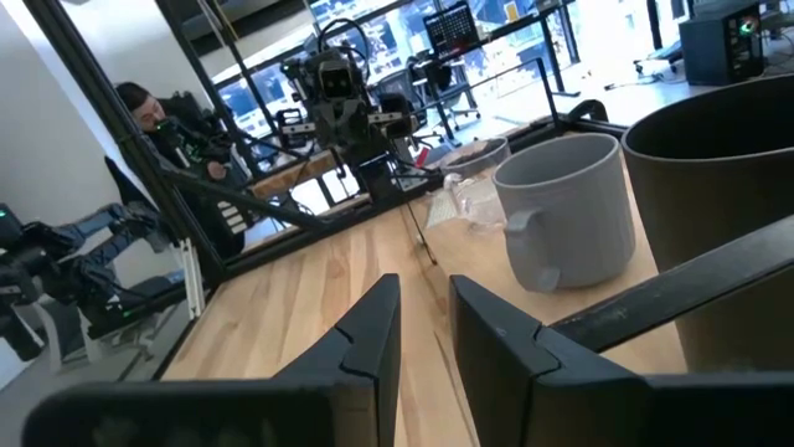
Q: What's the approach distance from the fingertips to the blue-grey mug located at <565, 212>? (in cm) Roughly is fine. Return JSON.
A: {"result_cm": 16}
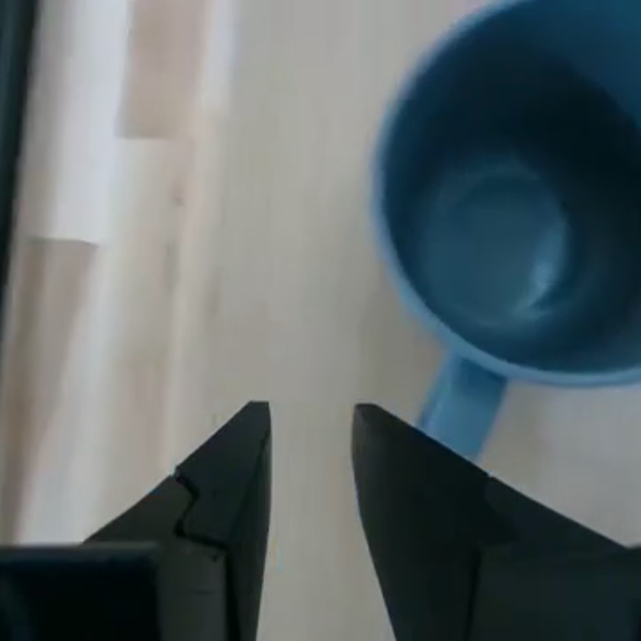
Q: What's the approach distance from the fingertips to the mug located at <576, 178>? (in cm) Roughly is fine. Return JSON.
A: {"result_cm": 10}
